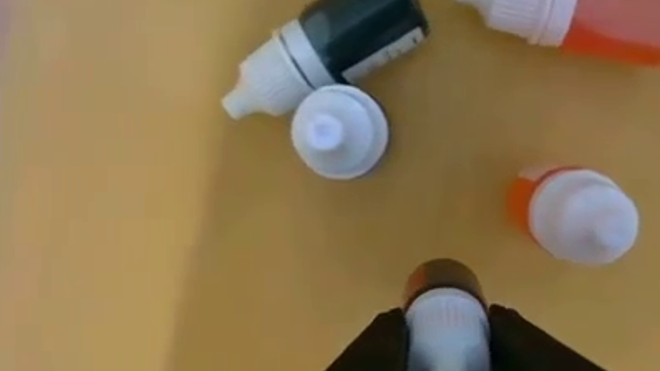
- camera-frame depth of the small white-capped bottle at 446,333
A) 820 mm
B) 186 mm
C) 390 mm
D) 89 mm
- D
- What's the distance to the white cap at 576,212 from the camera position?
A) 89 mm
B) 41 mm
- A
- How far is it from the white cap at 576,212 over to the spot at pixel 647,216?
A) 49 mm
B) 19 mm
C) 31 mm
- A
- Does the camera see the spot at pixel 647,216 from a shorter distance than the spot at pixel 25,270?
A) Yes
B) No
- A
